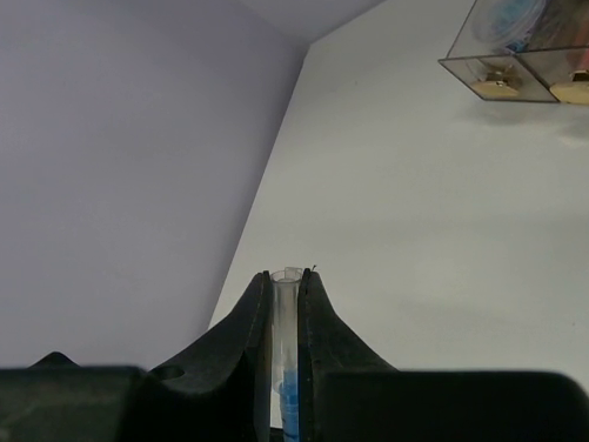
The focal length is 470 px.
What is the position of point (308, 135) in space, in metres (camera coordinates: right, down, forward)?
(0.021, -0.123, 0.675)

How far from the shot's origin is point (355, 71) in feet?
2.102

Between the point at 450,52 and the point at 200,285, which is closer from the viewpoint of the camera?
the point at 450,52

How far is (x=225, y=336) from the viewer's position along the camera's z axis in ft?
0.307

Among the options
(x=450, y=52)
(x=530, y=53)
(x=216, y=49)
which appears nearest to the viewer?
(x=530, y=53)

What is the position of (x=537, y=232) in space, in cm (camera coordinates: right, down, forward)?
(17.2, 0.8, 32.3)

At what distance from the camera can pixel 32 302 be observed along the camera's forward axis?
60.1 centimetres

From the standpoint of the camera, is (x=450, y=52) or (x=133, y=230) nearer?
(x=450, y=52)

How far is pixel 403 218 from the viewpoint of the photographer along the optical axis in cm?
44.3

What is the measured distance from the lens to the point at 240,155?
0.760 meters

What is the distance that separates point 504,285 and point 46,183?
1.848ft

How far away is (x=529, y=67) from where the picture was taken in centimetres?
32.8

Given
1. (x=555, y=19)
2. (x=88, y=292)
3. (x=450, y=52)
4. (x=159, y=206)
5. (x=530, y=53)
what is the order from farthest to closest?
(x=159, y=206) > (x=88, y=292) > (x=450, y=52) > (x=555, y=19) > (x=530, y=53)

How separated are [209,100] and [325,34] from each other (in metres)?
0.225

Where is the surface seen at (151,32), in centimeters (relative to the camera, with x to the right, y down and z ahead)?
(-21.2, -27.9, 69.2)

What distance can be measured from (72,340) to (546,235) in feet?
1.910

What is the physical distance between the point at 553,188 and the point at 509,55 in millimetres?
100

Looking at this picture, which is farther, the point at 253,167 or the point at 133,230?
the point at 253,167

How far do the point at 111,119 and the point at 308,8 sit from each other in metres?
0.348

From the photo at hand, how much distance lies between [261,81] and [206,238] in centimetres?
27.9

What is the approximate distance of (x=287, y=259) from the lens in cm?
58.6

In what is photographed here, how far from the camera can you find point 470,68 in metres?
0.374

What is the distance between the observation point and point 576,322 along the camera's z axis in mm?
278
